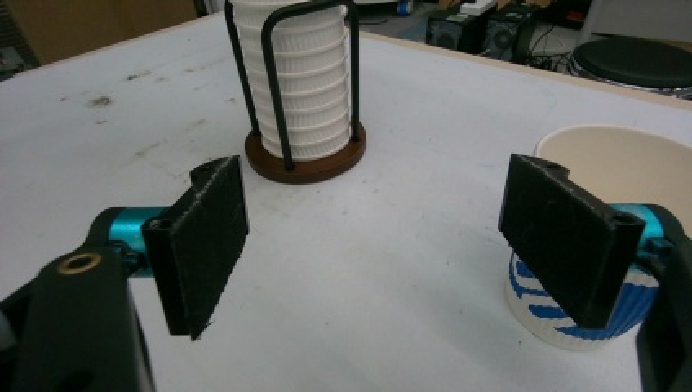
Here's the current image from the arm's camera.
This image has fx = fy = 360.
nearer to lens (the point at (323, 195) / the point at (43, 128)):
The point at (323, 195)
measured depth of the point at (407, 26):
259 centimeters
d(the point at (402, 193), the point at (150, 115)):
29 centimeters
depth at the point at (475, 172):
28 centimeters
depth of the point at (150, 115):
38 centimeters
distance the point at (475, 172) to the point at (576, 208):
21 centimeters
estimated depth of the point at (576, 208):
8 centimeters
